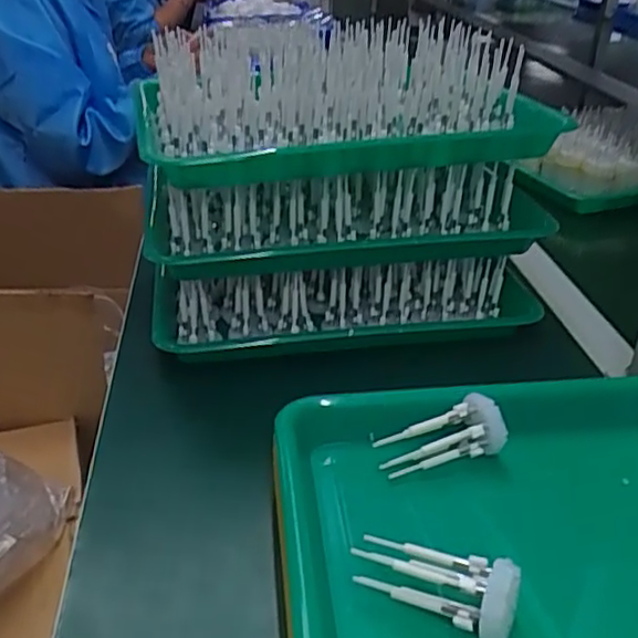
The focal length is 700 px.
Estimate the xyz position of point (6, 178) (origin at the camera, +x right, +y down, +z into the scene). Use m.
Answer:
(-0.561, -0.252, 1.234)

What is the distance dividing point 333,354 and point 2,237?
0.810m

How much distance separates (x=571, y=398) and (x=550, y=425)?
0.87 inches

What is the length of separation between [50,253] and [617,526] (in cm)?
100.1

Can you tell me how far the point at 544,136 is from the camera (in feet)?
1.744

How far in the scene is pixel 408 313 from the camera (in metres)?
0.624

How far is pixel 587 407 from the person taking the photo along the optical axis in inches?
18.12

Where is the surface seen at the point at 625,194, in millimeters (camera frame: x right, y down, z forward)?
(387, -158, 902)

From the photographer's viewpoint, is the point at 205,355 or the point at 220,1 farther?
the point at 220,1

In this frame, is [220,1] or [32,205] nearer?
[32,205]

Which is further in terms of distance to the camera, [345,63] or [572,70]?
[572,70]

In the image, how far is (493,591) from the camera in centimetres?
30.7

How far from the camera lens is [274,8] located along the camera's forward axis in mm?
2173

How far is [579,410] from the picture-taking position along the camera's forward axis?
459mm

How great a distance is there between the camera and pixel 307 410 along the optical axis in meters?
0.441

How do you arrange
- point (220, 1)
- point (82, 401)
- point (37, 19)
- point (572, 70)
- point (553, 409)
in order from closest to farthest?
1. point (553, 409)
2. point (82, 401)
3. point (37, 19)
4. point (572, 70)
5. point (220, 1)

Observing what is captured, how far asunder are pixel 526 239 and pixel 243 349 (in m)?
0.244

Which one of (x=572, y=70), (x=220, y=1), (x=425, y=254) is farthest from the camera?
(x=220, y=1)

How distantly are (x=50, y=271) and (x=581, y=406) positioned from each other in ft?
3.228

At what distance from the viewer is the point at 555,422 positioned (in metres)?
0.458

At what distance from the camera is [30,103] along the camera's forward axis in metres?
1.107

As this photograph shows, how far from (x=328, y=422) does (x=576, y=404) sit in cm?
16.3

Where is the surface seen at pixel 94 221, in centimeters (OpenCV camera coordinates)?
(-35.5, -15.4, 109.2)
